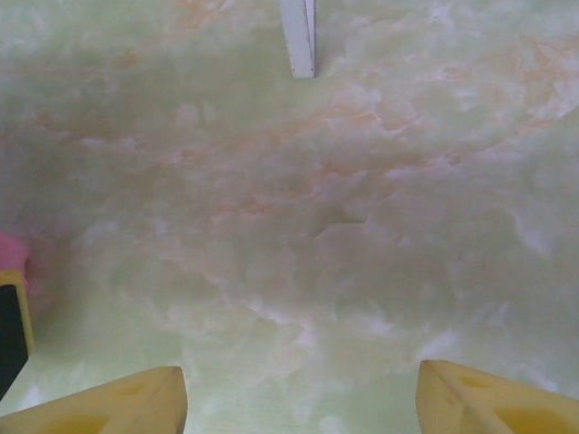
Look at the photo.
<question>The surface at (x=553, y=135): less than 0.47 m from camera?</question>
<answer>yes</answer>
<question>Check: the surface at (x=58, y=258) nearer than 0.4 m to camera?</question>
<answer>yes</answer>
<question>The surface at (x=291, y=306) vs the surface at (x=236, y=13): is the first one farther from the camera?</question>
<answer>no</answer>
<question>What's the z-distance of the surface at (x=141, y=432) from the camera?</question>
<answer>approx. 0.070 m</answer>
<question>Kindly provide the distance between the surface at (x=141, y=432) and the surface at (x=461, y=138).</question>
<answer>approx. 0.211 m</answer>
